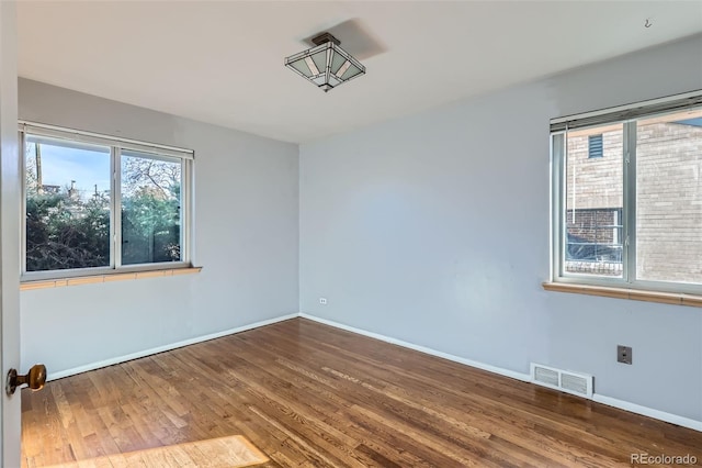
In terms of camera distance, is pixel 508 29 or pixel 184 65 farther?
pixel 184 65

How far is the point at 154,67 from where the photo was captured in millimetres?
2445

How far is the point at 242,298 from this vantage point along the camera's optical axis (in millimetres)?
4109

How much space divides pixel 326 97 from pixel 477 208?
1.74 m

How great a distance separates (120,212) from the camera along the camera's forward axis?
10.5 feet

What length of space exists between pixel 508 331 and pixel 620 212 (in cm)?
127

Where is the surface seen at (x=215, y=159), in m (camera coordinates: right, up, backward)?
(-1.59, 0.87, -3.82)

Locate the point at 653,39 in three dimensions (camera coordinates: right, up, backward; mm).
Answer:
(1941, 1251, -2092)

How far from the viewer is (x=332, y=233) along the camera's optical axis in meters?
4.34

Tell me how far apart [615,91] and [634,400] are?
220cm

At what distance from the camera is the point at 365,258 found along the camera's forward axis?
395cm

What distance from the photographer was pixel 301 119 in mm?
3619

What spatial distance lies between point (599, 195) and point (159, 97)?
384cm

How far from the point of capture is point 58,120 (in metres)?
2.80

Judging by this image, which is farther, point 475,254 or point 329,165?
point 329,165

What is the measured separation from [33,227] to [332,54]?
9.37 ft

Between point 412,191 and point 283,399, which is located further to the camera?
point 412,191

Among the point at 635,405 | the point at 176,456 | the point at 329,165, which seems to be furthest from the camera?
the point at 329,165

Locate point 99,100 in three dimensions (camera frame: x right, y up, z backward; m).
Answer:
(-2.33, 1.23, -3.01)

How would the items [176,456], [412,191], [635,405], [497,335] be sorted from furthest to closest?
[412,191], [497,335], [635,405], [176,456]

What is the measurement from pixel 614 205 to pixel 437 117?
1.70m

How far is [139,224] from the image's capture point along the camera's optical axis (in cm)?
337

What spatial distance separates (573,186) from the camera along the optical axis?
2633 millimetres
